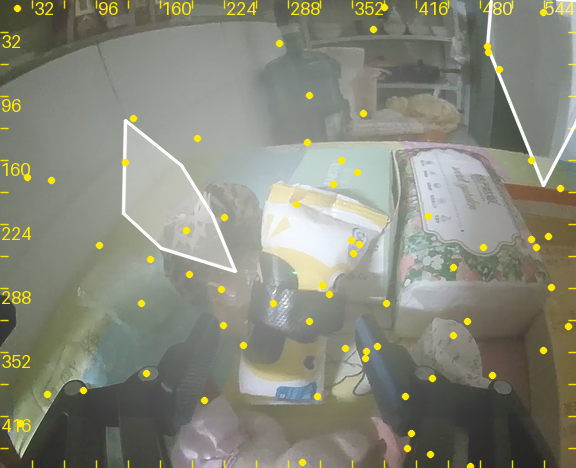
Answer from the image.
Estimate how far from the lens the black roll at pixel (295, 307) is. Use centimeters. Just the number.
10.8
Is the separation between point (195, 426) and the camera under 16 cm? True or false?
True.
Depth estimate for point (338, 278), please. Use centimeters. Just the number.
11.5
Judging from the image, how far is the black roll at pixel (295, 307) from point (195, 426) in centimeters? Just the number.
7.7
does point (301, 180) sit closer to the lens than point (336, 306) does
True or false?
False.
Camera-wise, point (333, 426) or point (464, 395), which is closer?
point (464, 395)
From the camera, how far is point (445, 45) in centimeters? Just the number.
133.1
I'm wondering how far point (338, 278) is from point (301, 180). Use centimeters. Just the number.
7.8
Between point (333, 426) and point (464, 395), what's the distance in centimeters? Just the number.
8.0
